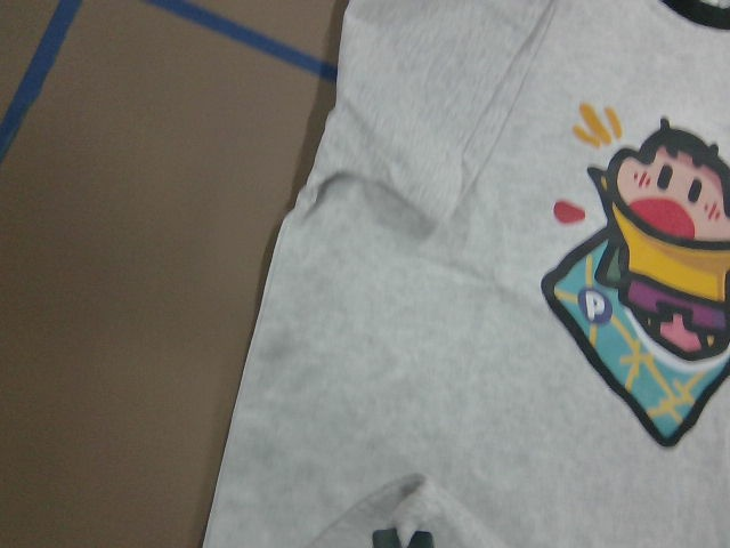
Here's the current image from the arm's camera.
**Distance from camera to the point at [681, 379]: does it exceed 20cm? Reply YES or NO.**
YES.

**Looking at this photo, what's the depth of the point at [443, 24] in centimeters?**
33.7

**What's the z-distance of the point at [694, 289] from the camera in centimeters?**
36.2

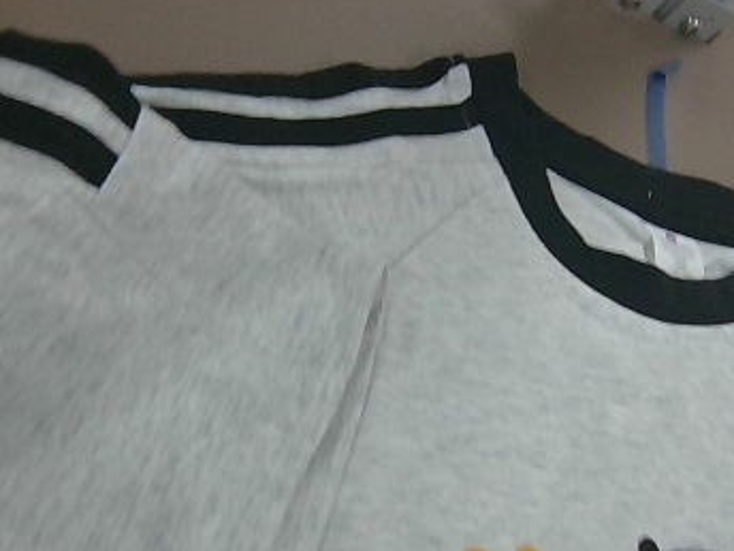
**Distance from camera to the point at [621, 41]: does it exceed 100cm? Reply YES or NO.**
NO.

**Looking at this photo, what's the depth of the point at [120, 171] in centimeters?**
30.0

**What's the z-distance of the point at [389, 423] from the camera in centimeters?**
29.9

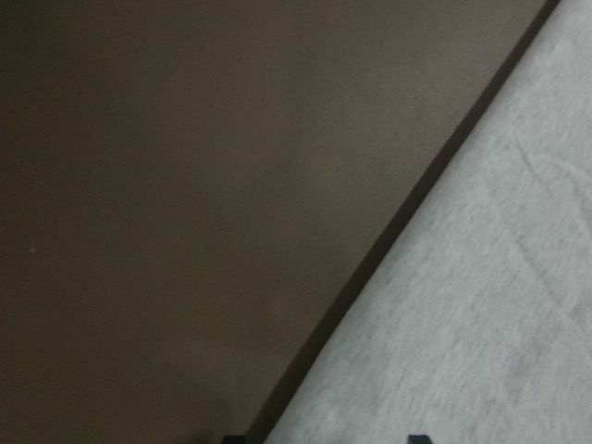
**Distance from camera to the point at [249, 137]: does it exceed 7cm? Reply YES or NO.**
YES.

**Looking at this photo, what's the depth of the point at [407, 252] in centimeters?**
17.9

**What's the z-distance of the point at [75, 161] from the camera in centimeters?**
12.7

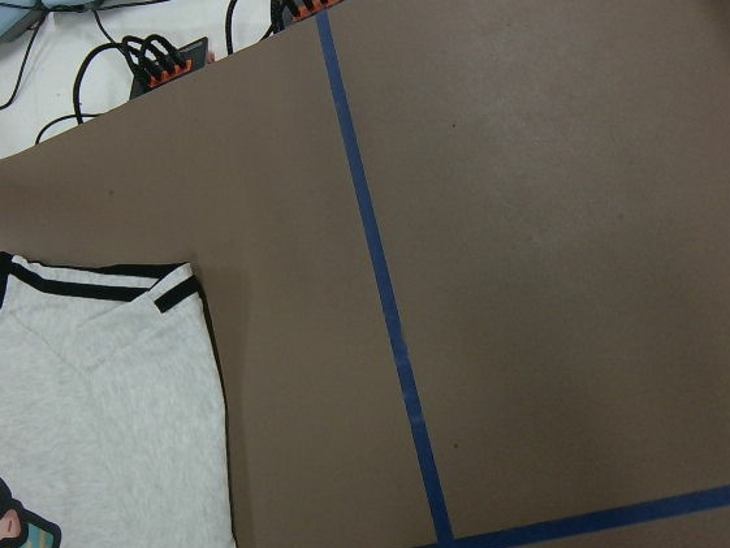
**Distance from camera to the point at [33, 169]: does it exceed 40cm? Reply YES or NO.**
YES.

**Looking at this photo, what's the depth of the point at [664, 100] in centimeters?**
38.0

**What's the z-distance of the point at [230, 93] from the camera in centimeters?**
49.3

